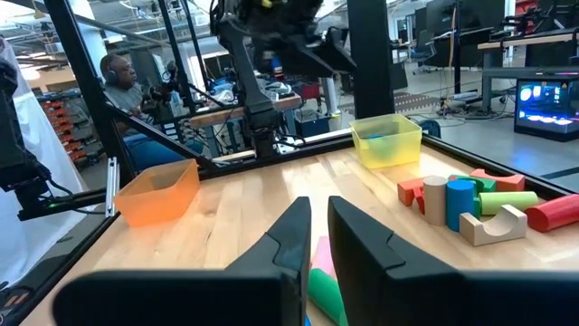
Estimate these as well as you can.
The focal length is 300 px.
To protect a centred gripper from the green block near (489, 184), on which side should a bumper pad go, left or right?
right
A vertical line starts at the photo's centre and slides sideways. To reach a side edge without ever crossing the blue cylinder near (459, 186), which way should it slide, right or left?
left
